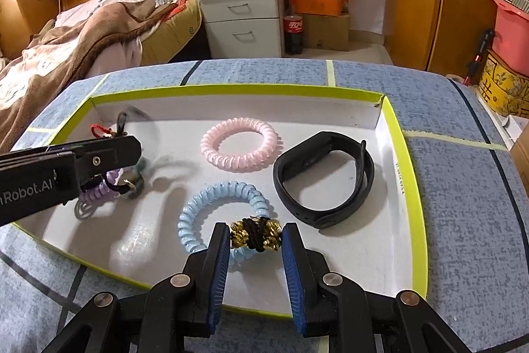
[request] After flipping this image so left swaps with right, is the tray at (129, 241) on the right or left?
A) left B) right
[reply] B
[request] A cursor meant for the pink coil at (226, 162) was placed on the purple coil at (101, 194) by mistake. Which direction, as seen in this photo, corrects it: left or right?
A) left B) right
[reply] B
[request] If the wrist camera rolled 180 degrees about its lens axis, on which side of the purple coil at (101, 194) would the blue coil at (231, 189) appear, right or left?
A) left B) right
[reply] A
